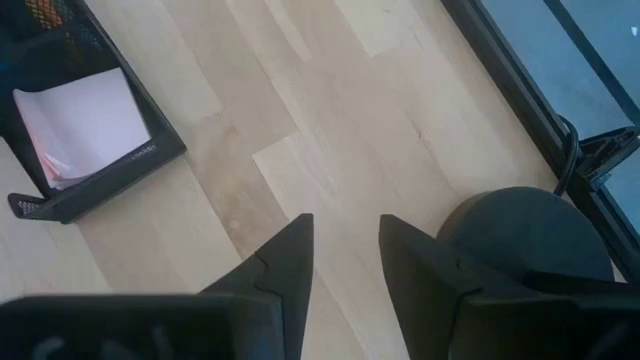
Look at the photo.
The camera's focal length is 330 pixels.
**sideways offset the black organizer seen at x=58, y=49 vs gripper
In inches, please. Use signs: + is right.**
-8.0

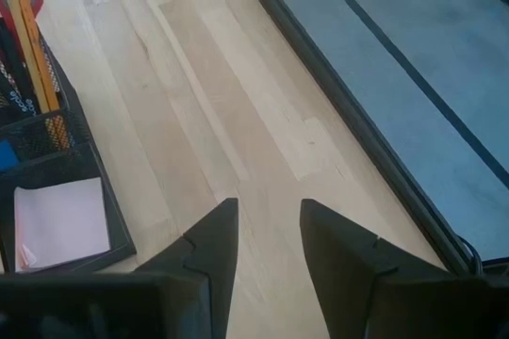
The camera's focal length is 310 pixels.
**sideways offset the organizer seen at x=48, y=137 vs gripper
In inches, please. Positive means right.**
-6.8

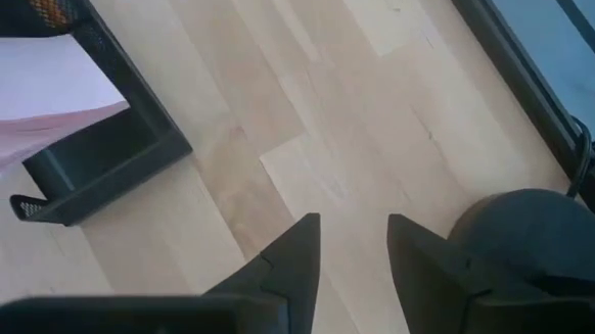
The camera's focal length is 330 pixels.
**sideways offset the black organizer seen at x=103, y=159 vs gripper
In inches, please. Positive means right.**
-7.2

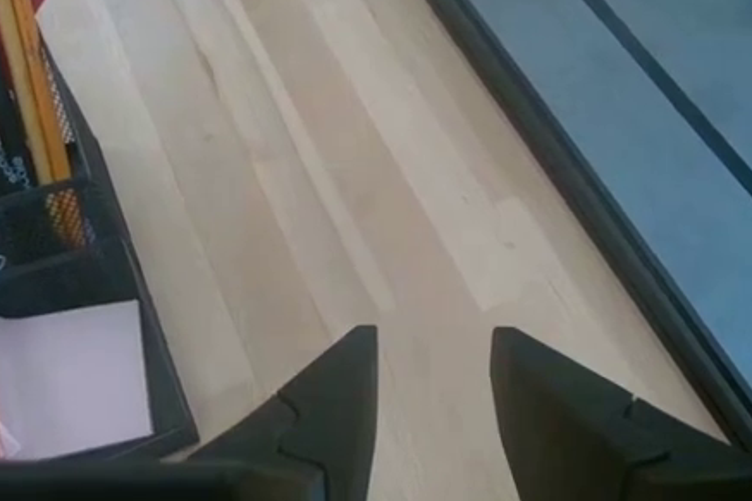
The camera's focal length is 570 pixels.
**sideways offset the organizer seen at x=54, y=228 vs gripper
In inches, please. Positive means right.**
-6.5

